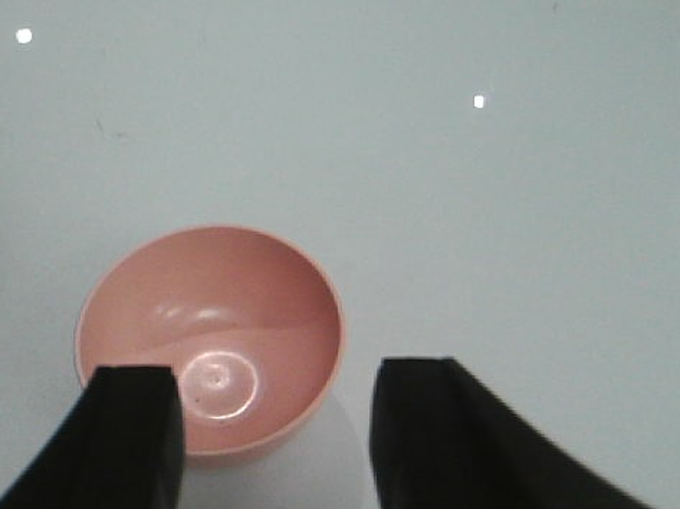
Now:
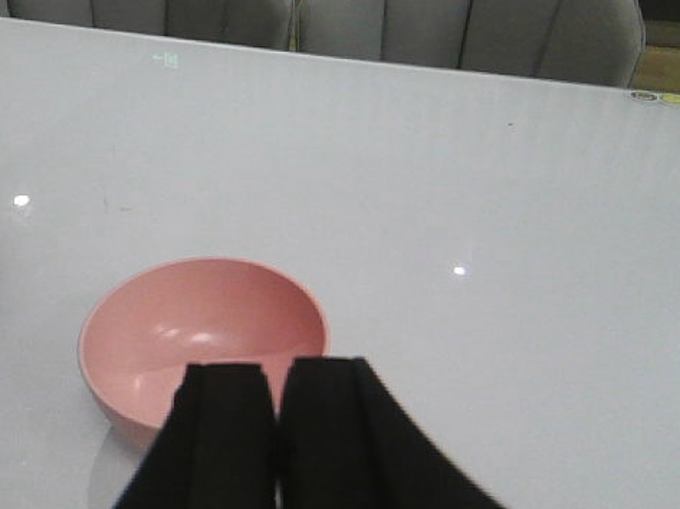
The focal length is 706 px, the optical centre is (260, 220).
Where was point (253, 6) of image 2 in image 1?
out of view
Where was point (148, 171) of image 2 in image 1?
[145, 82]
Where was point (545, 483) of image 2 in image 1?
hidden
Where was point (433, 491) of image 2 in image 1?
on the gripper
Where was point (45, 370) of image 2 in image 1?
[44, 341]
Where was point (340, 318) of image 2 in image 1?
[355, 272]
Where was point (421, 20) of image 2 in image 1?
out of view
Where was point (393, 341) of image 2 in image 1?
[412, 300]
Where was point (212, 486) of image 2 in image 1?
on the gripper
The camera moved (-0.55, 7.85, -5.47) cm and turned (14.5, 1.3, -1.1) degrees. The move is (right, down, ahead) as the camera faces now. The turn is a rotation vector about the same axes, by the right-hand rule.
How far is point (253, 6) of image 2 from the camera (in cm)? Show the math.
Same point in image 1: out of view, so can't triangulate
Depth by eye ≈ 109.1 cm
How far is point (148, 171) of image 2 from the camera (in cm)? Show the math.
Same point in image 1: (145, 82)
Lens distortion: small
Corrected for the turn = (145, 82) rotated by (-14.5, -1.3, 1.1) degrees = (131, 260)
Shift in y = 260 - 171 = 89 px
Pixels from centre = 260 - 220 = 40 px
Depth = (focal length × move down - pixels from centre × move ahead) / shift = (706 × 7.85 - 40 × (-5.47)) / 89 = (5542.1 - (-218.8)) / 89 = 5760.9 / 89 = 64.7 cm
